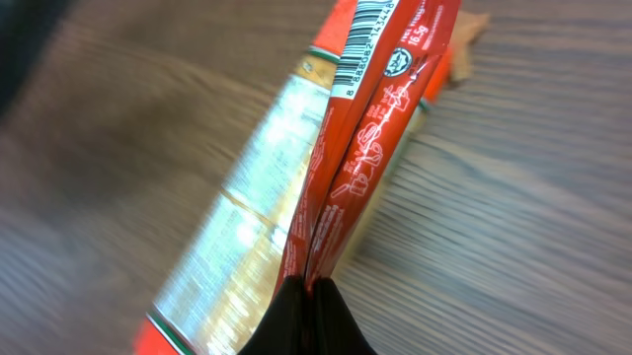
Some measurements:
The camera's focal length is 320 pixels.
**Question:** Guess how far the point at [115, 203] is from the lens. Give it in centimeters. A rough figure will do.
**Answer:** 24 centimeters.

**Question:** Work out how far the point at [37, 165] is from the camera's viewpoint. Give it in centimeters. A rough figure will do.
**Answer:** 27 centimeters.

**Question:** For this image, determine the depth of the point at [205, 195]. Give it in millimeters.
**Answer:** 222 millimeters.

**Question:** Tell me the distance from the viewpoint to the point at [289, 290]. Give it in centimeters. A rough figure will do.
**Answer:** 8 centimeters.

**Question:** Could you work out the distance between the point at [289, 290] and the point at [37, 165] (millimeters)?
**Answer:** 293 millimeters.

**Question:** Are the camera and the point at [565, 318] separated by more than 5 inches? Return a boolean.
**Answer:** True

